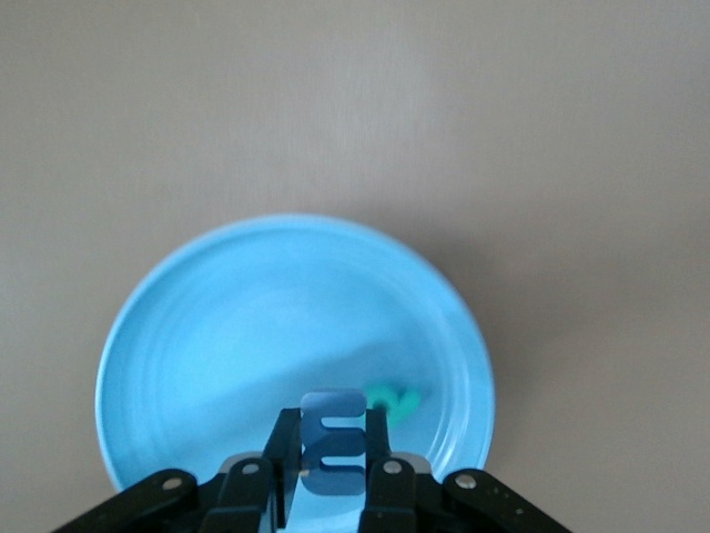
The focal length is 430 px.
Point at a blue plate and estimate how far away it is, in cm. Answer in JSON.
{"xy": [272, 310], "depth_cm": 22.5}
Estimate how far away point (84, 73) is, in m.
0.21
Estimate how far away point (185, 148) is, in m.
0.22
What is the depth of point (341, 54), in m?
0.21
